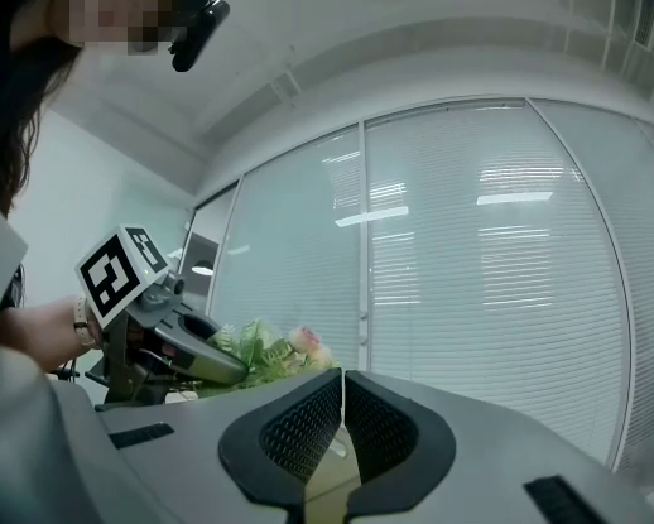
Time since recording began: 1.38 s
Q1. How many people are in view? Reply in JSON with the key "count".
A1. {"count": 1}

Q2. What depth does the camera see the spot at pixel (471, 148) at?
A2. 70.4 centimetres

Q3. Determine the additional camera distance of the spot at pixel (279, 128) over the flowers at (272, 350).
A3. 140.5 centimetres

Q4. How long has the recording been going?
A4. The recording has been going for 1.38 s.

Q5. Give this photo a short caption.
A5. Gripper view of an office with glass partitions

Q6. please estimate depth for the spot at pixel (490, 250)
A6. 55.4 centimetres

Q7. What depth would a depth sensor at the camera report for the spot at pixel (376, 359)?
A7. 63.4 centimetres

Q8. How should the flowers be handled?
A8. Hold them gently by the stems so the petals and leaves aren't crushed.

